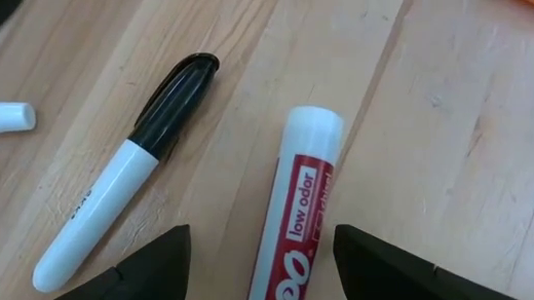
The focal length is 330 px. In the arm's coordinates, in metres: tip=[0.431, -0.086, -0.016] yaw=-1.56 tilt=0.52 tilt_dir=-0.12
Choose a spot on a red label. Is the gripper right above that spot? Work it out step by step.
Red label: at (300, 242)
Where the gripper would land: (266, 242)
Offset right in the picture: about 0.006 m
Offset up in the picture: about 0.000 m
Picture right, in the arm's axes = (cos(yaw), sin(yaw)) = (cos(-1.56), sin(-1.56)) = (0.011, -1.000)
Picture up, in the arm's axes = (-sin(yaw), cos(yaw)) = (1.000, 0.011)
Move = offset right * picture right + offset up * picture up = 0.006 * (0.011, -1.000) + 0.000 * (1.000, 0.011) = (0.000, -0.006) m
Target = tip + move = (0.431, -0.086) + (0.000, -0.006) = (0.431, -0.092) m
Length of the move = sqrt(0.000^2 + (-0.006)^2) = 0.006 m
Lined up (within 0.02 m)? 0.006 < 0.02, so yes
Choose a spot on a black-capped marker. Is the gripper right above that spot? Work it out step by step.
Black-capped marker: at (106, 197)
Where the gripper would land: (266, 242)
Offset right in the picture: about -0.048 m
Offset up in the picture: about 0.013 m
Picture right, in the arm's axes = (cos(yaw), sin(yaw)) = (cos(-1.56), sin(-1.56)) = (0.011, -1.000)
Picture up, in the arm's axes = (-sin(yaw), cos(yaw)) = (1.000, 0.011)
Move = offset right * picture right + offset up * picture up = -0.048 * (0.011, -1.000) + 0.013 * (1.000, 0.011) = (0.012, 0.048) m
Target = tip + move = (0.431, -0.086) + (0.012, 0.048) = (0.443, -0.038) m
Length of the move = sqrt(0.012^2 + 0.048^2) = 0.049 m
Lined up (within 0.02 m)? 0.049 >= 0.02, so no
